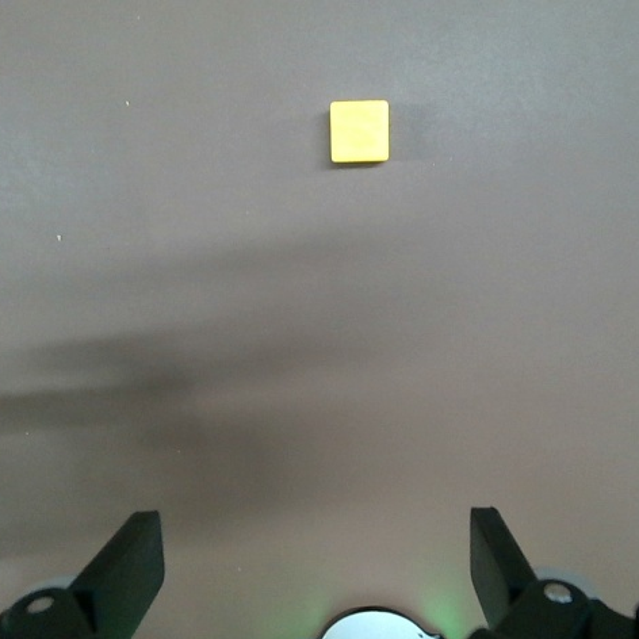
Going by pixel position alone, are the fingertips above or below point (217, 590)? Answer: The fingertips appear above point (217, 590) in the 2D image.
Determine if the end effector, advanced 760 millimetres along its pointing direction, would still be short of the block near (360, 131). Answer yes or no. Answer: No.
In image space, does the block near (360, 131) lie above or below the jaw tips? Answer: In the frame, the block near (360, 131) is above the jaw tips.
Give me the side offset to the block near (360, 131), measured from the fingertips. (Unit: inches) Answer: About 0.9 inches to the right, I think.
